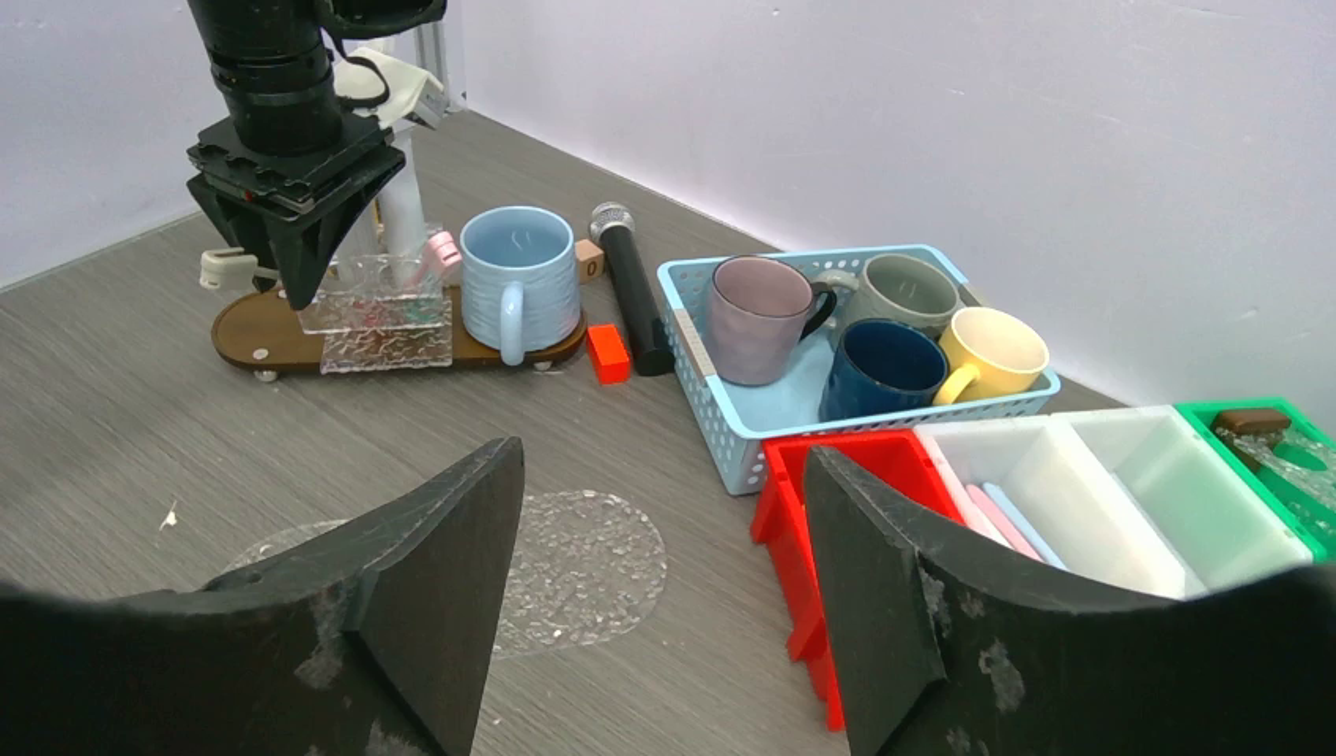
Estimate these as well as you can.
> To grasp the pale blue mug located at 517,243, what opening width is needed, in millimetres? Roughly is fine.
Roughly 92 millimeters.
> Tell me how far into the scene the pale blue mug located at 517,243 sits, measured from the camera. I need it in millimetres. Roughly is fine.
Roughly 599 millimeters.
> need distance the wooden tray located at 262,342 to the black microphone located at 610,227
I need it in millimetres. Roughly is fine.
Roughly 338 millimeters.
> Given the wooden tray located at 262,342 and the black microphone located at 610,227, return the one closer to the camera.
The wooden tray.
